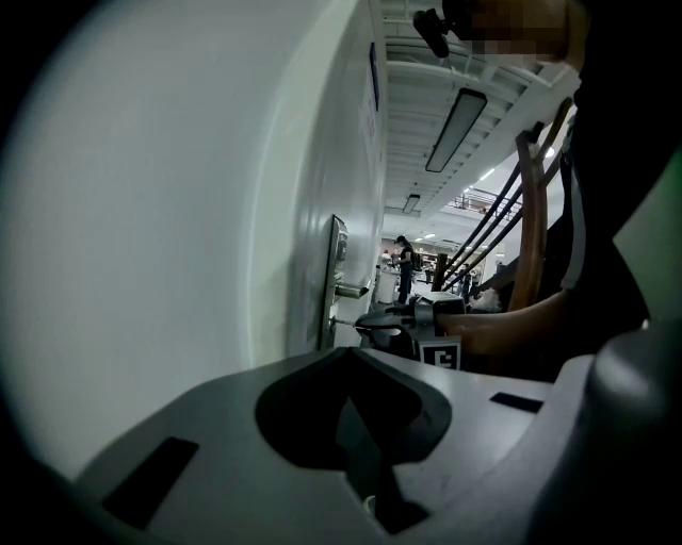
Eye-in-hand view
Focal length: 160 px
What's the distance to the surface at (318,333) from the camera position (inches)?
about 10.9 in
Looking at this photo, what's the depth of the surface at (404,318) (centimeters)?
about 25.1 cm
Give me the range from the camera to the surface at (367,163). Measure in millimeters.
about 502 mm
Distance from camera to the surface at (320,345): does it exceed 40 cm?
nope
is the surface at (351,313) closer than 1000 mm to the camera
yep
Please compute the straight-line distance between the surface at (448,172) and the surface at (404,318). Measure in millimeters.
about 2953 mm
